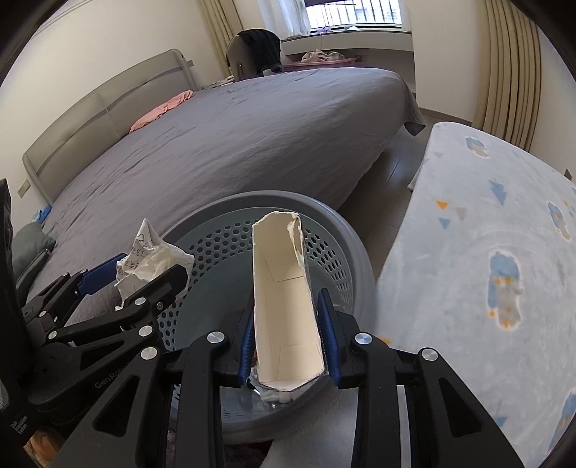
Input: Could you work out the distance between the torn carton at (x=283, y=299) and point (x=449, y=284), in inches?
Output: 6.1 in
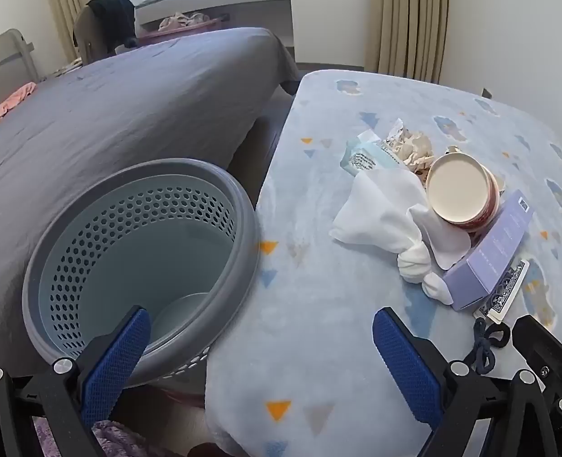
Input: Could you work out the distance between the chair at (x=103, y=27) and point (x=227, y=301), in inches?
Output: 84.3 in
